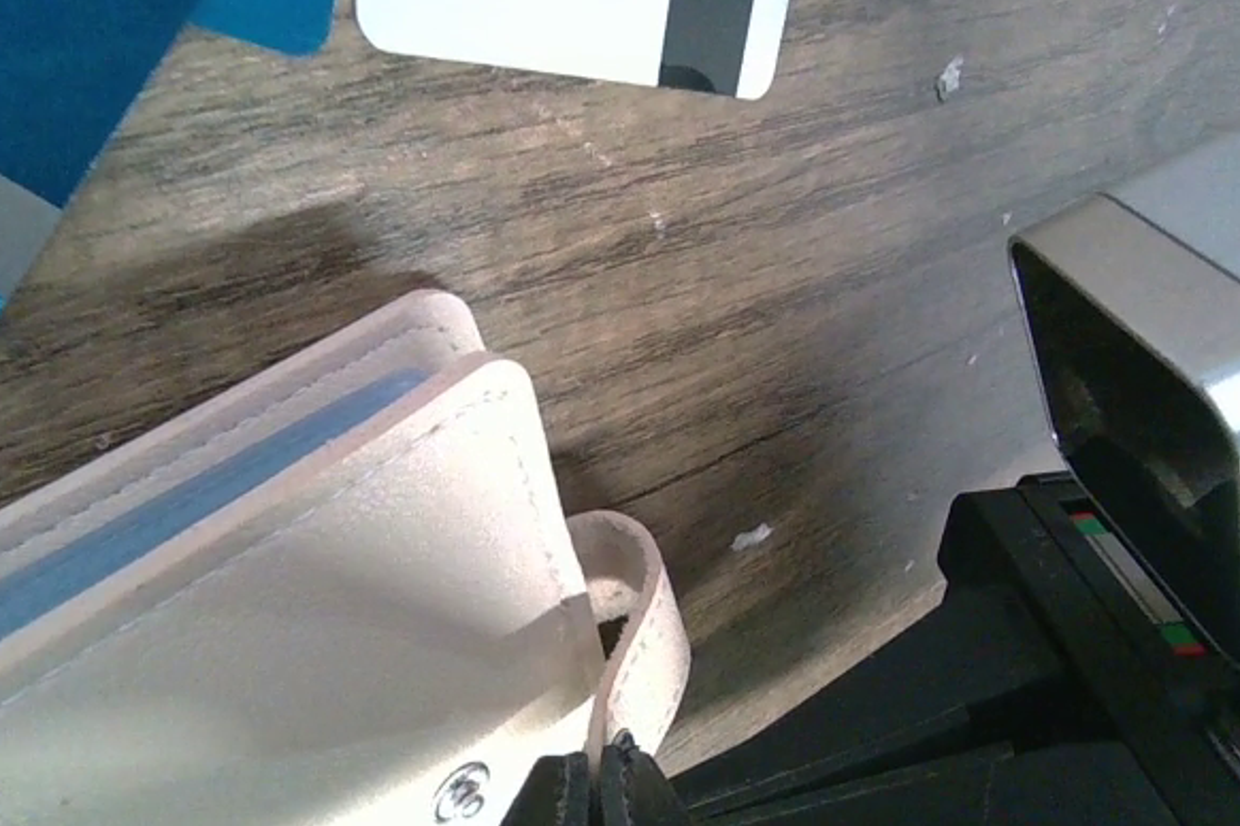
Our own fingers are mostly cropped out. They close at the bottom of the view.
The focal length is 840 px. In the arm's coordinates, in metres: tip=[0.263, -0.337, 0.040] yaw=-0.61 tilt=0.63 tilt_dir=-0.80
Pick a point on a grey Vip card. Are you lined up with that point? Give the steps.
Grey Vip card: pixel (678, 32)
Going straight down, the gripper lands at: (541, 739)
Error right in the picture ≈ 0.034 m
Error up in the picture ≈ 0.075 m
Picture right, in the arm's axes = (cos(yaw), sin(yaw)) = (cos(-0.61), sin(-0.61)) = (0.820, -0.573)
Picture up, in the arm's axes = (-sin(yaw), cos(yaw)) = (0.573, 0.820)
Move = error right × picture right + error up × picture up = 0.034 × (0.820, -0.573) + 0.075 × (0.573, 0.820) = (0.071, 0.042) m
Goal = tip + move = (0.263, -0.337) + (0.071, 0.042) = (0.334, -0.295) m
Length of the move = √(0.071² + 0.042²) = 0.082 m
Lined up (within 0.02 m)? 0.082 ≥ 0.02, so no
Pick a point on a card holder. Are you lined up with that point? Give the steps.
Card holder: pixel (237, 682)
Going straight down, the gripper lands at: (541, 739)
Error right in the picture ≈ -0.031 m
Error up in the picture ≈ 0.026 m
Picture right, in the arm's axes = (cos(yaw), sin(yaw)) = (cos(-0.61), sin(-0.61)) = (0.820, -0.573)
Picture up, in the arm's axes = (-sin(yaw), cos(yaw)) = (0.573, 0.820)
Move = error right × picture right + error up × picture up = -0.031 × (0.820, -0.573) + 0.026 × (0.573, 0.820) = (-0.011, 0.039) m
Goal = tip + move = (0.263, -0.337) + (-0.011, 0.039) = (0.252, -0.298) m
Length of the move = √((-0.011)² + 0.039²) = 0.041 m
Lined up (within 0.02 m)? 0.041 ≥ 0.02, so no
